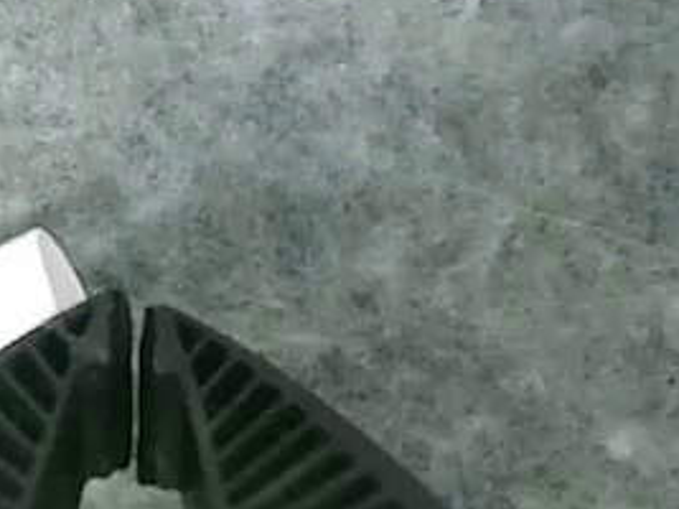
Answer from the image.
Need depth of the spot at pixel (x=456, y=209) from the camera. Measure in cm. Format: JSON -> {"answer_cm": 13.6}
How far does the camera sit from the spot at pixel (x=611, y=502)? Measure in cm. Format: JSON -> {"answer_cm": 13.5}
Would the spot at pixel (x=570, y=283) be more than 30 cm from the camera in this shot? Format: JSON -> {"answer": false}
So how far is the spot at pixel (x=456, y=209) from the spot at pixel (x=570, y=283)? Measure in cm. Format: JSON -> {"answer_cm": 1.5}
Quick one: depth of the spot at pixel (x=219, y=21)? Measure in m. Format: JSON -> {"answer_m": 0.136}
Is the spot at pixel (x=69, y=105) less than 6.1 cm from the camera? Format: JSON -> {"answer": false}
